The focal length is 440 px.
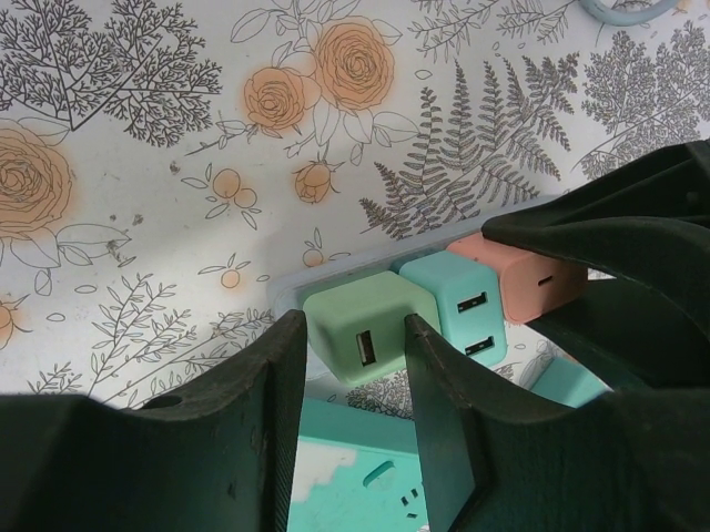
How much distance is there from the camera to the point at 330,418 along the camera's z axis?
0.191m

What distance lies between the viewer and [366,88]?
204 mm

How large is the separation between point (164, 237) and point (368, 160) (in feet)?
0.327

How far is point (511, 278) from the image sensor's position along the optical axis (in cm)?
16.3

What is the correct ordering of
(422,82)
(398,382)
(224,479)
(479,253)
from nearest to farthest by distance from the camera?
(224,479) < (479,253) < (422,82) < (398,382)

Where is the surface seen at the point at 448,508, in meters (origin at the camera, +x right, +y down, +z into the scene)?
(0.017, 0.043, 0.077)

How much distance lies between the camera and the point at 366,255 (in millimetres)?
219

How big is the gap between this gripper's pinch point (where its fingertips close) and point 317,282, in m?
0.066

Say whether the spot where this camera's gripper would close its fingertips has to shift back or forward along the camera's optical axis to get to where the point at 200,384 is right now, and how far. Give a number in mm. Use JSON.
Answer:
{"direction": "back", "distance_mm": 64}

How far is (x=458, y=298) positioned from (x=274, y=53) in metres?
0.129

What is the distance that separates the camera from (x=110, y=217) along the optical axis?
17.4cm

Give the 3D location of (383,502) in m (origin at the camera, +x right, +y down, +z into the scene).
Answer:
(0.016, 0.113, 0.207)

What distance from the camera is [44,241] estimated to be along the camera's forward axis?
0.167 metres

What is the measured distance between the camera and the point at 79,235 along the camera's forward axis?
17.1 centimetres

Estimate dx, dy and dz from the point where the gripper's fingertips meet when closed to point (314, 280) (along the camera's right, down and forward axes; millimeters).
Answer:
(-19, -12, 62)

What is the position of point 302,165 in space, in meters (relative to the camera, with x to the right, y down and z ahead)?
(-0.022, -0.046, 0.199)

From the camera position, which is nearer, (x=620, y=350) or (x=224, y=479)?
(x=224, y=479)

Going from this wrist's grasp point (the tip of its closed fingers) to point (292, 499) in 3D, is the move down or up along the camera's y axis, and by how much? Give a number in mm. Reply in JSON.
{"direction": "down", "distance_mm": 76}

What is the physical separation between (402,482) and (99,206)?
184 mm

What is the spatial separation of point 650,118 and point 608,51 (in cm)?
5.6

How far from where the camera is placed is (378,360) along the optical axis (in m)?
0.146

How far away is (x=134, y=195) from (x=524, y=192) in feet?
0.661

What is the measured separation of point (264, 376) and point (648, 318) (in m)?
0.142

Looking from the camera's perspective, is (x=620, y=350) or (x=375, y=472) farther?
(x=375, y=472)

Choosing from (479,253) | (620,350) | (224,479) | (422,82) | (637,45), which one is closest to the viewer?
(224,479)

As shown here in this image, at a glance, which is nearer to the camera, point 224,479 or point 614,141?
point 224,479

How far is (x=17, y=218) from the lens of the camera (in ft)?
0.533
